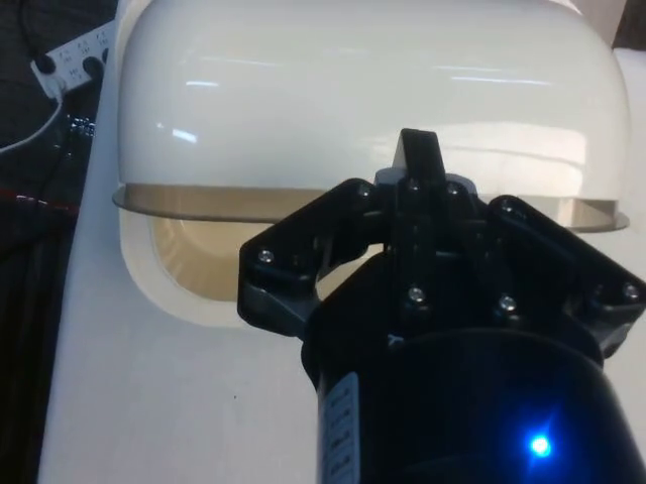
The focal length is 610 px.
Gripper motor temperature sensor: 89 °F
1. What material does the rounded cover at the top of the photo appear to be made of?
It appears to be made of smooth, glossy plastic.
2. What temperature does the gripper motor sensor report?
The gripper motor sensor reports a temperature of 89 °F.
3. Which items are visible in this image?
Bread-bin-like container, power strip, cables, white table, robotic gripper
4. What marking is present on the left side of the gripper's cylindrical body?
A pale label with dark printing
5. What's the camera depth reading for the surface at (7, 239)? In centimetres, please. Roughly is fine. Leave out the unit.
138
